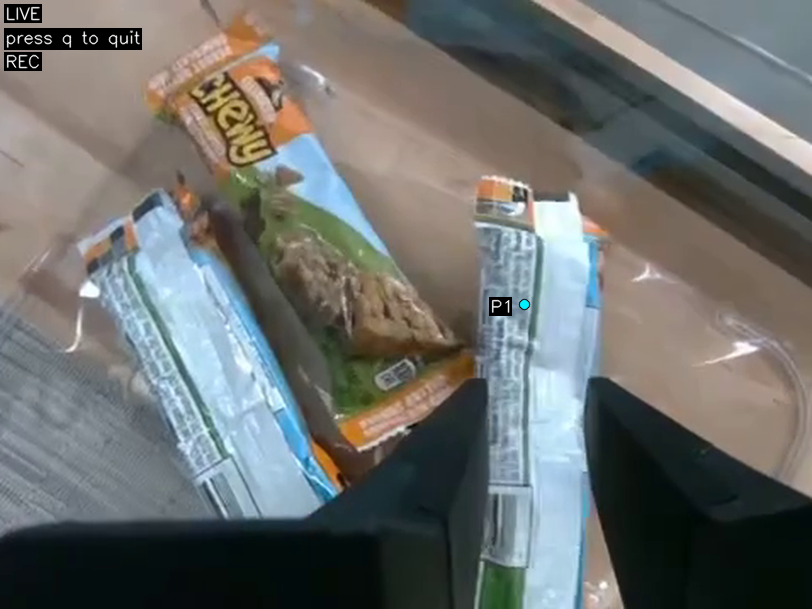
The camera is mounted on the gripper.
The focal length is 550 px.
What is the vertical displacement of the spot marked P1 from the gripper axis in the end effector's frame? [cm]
0.5 cm up in the wrist view.
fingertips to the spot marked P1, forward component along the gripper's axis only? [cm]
4.0 cm forward.
